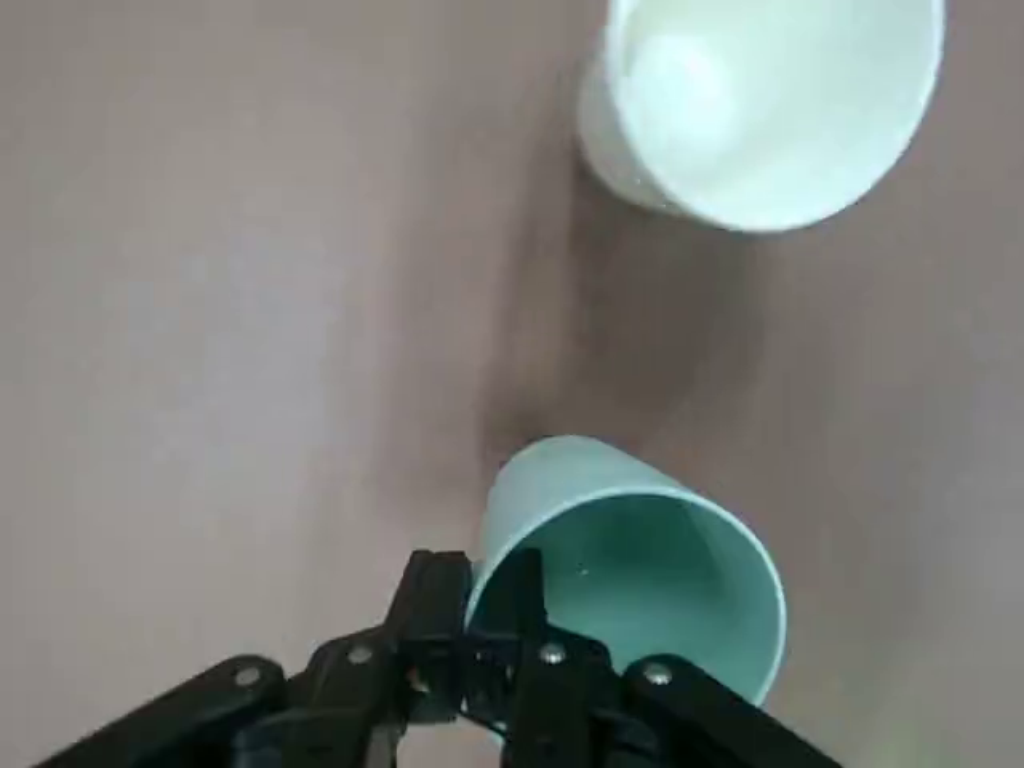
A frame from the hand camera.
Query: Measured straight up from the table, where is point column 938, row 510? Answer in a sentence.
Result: Measured up from the table, point column 938, row 510 is at 0.0 centimeters.
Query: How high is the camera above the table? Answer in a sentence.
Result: The camera is 22.5 centimeters above the table.
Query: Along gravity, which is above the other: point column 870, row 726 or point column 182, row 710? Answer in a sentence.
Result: Of point column 870, row 726 and point column 182, row 710, point column 182, row 710 is higher.
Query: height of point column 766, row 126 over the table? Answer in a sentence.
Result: Measured up from the table, point column 766, row 126 is at 2.1 centimeters.
